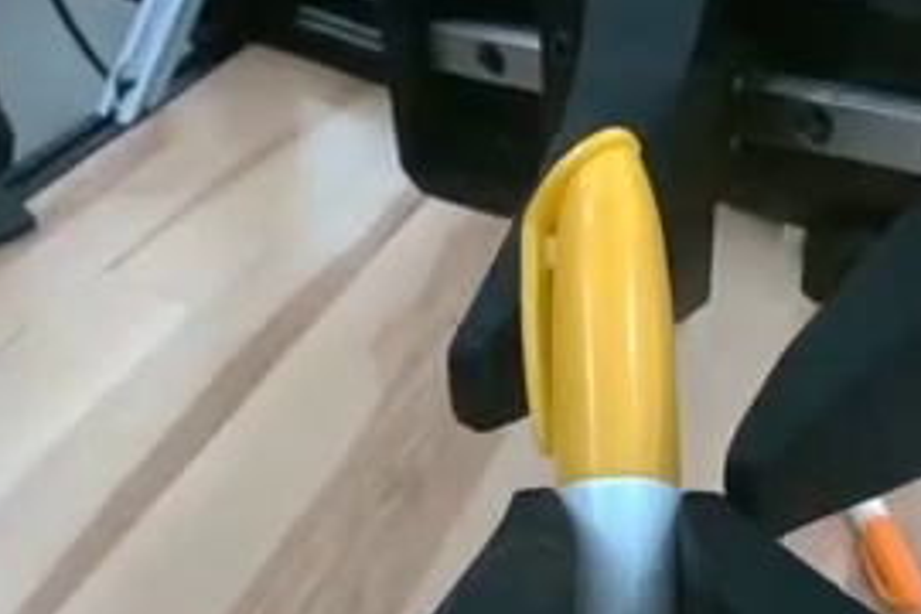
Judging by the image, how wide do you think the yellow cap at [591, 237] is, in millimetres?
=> 15 mm.
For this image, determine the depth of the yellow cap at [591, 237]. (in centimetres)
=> 11.4 cm.
